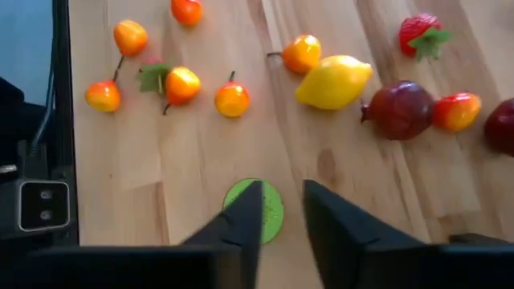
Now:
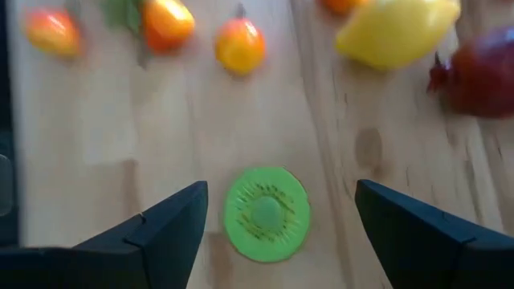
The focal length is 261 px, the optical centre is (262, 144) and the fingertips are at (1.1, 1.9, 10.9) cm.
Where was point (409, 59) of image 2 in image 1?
[344, 103]
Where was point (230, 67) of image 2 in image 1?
[225, 114]
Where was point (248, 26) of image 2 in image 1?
[237, 87]
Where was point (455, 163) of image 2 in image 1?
[387, 171]
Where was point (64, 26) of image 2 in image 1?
[112, 93]
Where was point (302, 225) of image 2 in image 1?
[278, 219]
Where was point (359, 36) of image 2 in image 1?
[308, 91]
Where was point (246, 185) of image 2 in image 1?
[238, 192]
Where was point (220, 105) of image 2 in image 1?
[220, 139]
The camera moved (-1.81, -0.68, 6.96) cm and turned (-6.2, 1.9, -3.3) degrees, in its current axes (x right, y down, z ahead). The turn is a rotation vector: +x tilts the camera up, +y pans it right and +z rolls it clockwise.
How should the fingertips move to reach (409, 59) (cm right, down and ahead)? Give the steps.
Match in image 1: (344, 103)
Lens distortion: small
Corrected for the turn = (344, 103) rotated by (6.2, -1.9, 3.3) degrees = (339, 79)
Disparity in x = 339 − 409 = -70 px
Pixels from centre = 339 − 262 = 77 px
Depth = (focal length × move right − pixels from centre × move ahead) ÷ disparity = (261 × (-1.81) − 77 × 6.96) ÷ (-70) = (-472.41 − 535.92) ÷ (-70) = -1008.33 ÷ (-70) = 14.4 cm
Right of the camera ≈ 8.3 cm
Down from the camera ≈ -4.8 cm
Offset = (right, down, depth) − fingertips = (8.3, -4.8, 14.4) − (1.1, 1.9, 10.9) = (7.2, -6.7, 3.5) cm
Between the fingers? no
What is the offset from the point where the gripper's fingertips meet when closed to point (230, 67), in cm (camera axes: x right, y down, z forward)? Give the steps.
Match in image 1: (225, 114)
Lens distortion: small
Corrected for the turn = (225, 114) rotated by (6.2, -1.9, 3.3) degrees = (218, 82)
Disparity in y = 82 − 67 = 15 px
Pixels from centre = 82 − 144 = -62 px
Depth = (focal length × move down − pixels from centre × move ahead) ÷ disparity = (261 × (-0.68) − (-62) × 6.96) ÷ 15 = (-177.48 − (-431.52)) ÷ 15 = 254.04 ÷ 15 = 16.9 cm
Right of the camera = (x − centre x) × depth ÷ focal length = (230 − 262) × 16.9 ÷ 261 = -2.1 cm
Down from the camera = (y − centre y) × depth ÷ focal length = (67 − 144) × 16.9 ÷ 261 = -5.0 cm
Offset = (right, down, depth) − fingertips = (-2.1, -5.0, 16.9) − (1.1, 1.9, 10.9) = (-3.2, -6.9, 6.0) cm
Between the fingers? no
